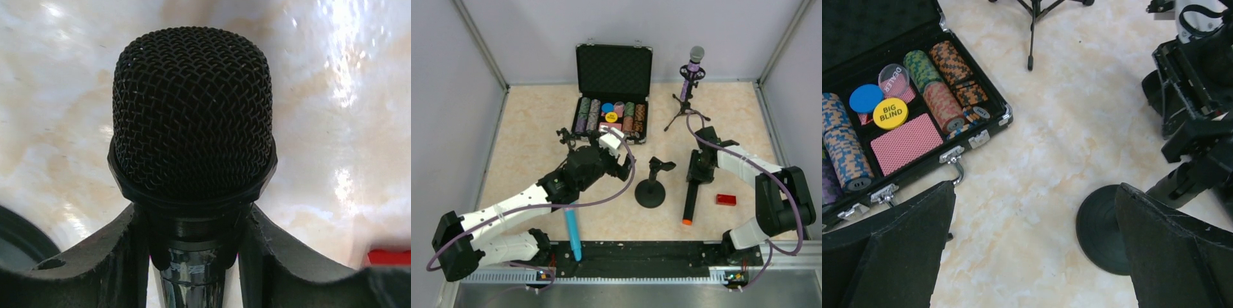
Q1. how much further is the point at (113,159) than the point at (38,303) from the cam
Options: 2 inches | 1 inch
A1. 2 inches

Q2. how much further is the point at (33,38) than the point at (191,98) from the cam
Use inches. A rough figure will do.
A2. 2 inches.

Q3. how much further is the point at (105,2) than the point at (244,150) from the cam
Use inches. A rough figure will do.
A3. 1 inch.

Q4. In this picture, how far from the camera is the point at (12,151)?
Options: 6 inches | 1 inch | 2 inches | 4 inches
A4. 6 inches

